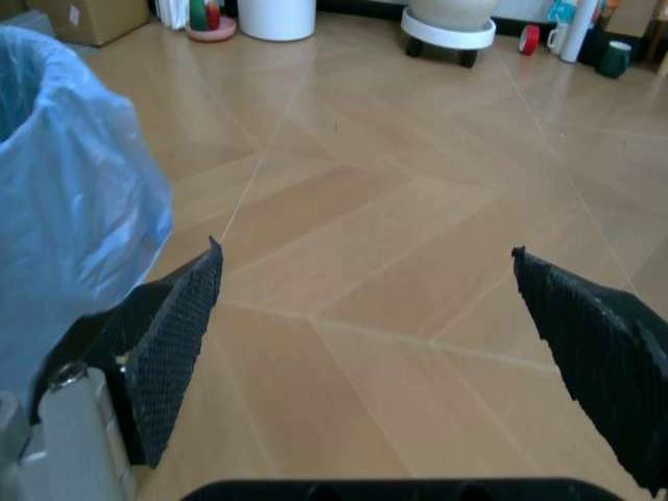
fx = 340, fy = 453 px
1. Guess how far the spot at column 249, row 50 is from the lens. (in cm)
137.5
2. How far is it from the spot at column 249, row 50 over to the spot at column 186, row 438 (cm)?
123.8
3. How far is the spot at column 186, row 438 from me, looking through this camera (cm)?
44.3
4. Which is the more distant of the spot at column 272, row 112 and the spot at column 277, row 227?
spot at column 272, row 112
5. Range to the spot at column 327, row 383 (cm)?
50.4
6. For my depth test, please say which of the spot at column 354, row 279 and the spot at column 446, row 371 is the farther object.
spot at column 354, row 279
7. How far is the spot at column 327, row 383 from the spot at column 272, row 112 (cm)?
73.9
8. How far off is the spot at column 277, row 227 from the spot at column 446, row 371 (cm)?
38.9
